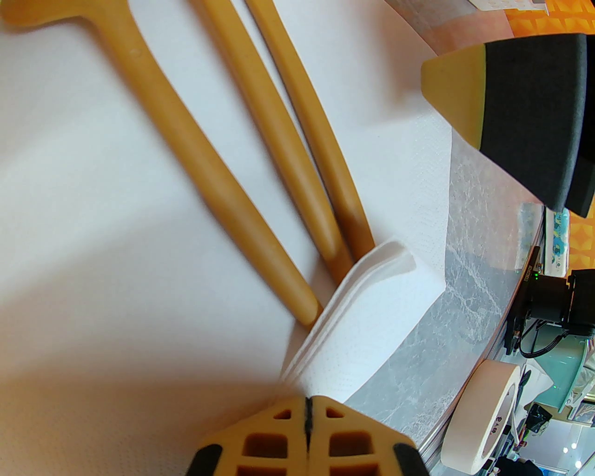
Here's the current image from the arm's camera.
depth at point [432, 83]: 95 millimetres
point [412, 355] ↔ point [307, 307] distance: 85 millimetres
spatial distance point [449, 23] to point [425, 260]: 168 millimetres
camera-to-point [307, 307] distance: 84 millimetres
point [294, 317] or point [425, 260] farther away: Point [425, 260]
